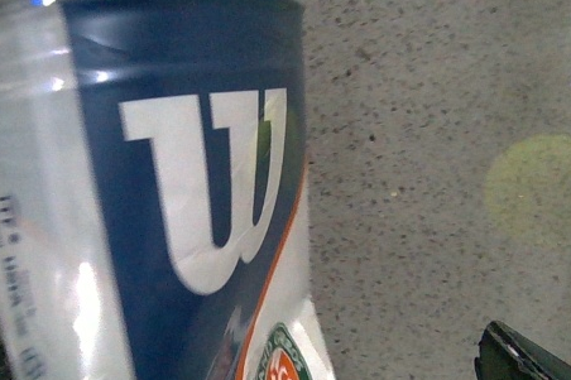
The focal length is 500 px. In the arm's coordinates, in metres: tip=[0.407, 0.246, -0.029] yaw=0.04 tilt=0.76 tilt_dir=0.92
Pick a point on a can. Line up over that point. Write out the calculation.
Can: at (115, 82)
Spot straight below the gripper: (146, 301)
Error right in the image ≈ -0.038 m
Error up in the image ≈ 0.040 m
Image right, in the arm's axes = (cos(yaw), sin(yaw)) = (cos(0.04), sin(0.04)) = (0.999, 0.040)
Image up, in the arm's axes = (-sin(yaw), cos(yaw)) = (-0.040, 0.999)
Move = error right × image right + error up × image up = -0.038 × (0.999, 0.040) + 0.040 × (-0.040, 0.999) = (-0.040, 0.038) m
Target = tip + move = (0.407, 0.246) + (-0.040, 0.038) = (0.367, 0.284) m
Length of the move = √((-0.040)² + 0.038²) = 0.055 m
Lined up before the move (within 0.02 m)? 0.055 ≥ 0.02, so no
